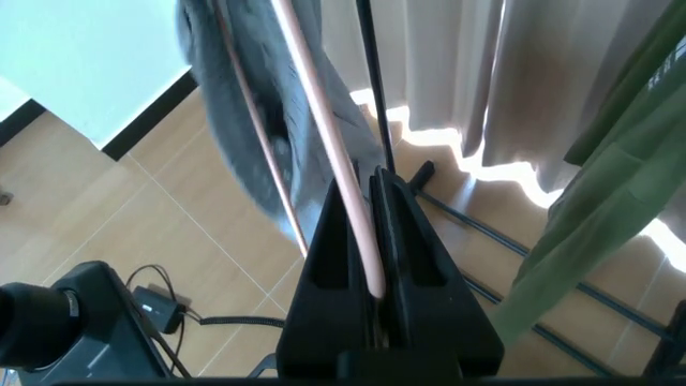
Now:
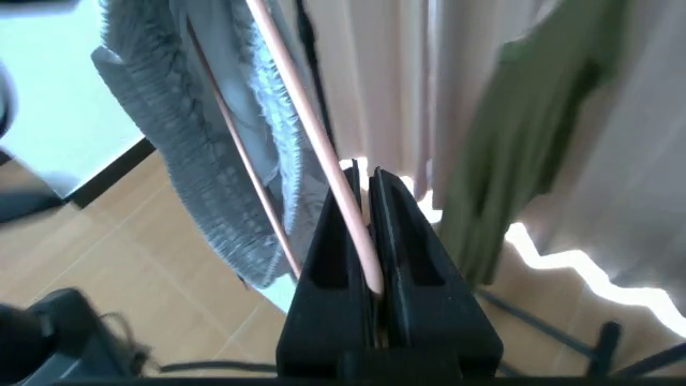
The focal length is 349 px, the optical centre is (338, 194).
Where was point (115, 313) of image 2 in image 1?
[156, 265]
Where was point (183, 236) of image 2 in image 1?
[217, 189]
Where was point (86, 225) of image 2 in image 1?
[123, 177]
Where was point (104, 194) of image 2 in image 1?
[137, 145]
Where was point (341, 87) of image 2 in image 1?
[386, 23]
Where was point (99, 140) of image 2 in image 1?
[127, 89]
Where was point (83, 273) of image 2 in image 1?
[123, 225]
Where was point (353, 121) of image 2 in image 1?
[398, 64]
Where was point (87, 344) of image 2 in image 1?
[115, 327]
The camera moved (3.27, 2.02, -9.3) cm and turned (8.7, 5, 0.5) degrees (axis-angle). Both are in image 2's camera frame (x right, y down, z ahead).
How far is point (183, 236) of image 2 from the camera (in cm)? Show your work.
In image 1: (217, 189)
Lens distortion: small
Corrected for the turn = (217, 189) rotated by (-8.7, -5, -0.5) degrees = (180, 244)
Shift in y = 244 - 236 = 8 px, too small to triangulate
Depth ≈ 139.3 cm
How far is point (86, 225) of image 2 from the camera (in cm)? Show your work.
In image 1: (123, 177)
Lens distortion: small
Corrected for the turn = (123, 177) rotated by (-8.7, -5, -0.5) degrees = (77, 233)
Shift in x = 77 - 86 = -9 px, too small to triangulate
Depth ≈ 153.8 cm
